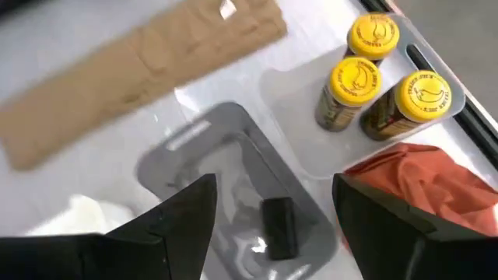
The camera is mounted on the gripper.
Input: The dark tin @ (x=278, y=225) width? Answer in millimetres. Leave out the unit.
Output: 32
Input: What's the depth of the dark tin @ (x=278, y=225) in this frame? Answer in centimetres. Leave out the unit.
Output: 24.6
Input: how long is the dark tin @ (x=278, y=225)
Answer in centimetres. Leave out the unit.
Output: 5.9
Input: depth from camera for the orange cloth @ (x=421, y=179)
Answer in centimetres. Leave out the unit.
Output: 28.6
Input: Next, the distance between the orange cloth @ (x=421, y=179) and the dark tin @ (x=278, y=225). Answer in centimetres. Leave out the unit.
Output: 17.7
